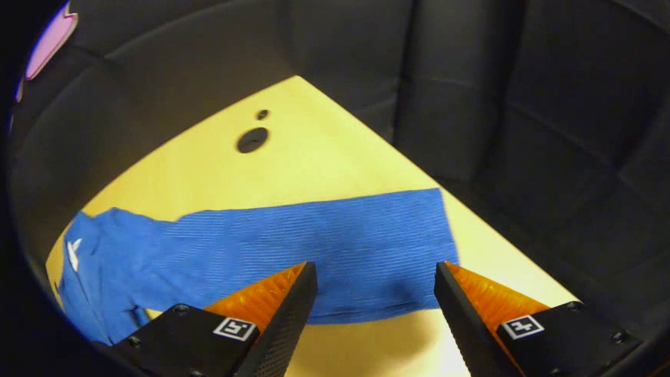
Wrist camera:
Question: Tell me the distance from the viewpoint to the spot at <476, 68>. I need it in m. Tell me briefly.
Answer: Roughly 0.417 m.

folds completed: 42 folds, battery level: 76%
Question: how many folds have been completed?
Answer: 42 folds

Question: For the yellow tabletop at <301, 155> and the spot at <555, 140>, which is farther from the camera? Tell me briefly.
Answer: It's the spot at <555, 140>.

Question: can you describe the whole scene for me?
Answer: a pale yellow surface holds a blue piece of fabric that's mostly flat on the right and bunched up on the left. dark, black padded-looking material surrounds the surface, and there are two dark round spots near its far end. two gripper fingers with orange inner parts and black and white markers show at the bottom.

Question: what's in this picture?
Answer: a blue cloth lies partly spread out on a pale yellow tabletop, with a gripper's two orange and black fingers reaching in from the bottom.

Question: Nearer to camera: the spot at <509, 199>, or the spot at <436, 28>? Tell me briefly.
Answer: Going with the spot at <436, 28>.

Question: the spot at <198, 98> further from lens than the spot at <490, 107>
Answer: no

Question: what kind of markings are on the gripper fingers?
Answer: they have small square black and white markers, a bit like printed codes.

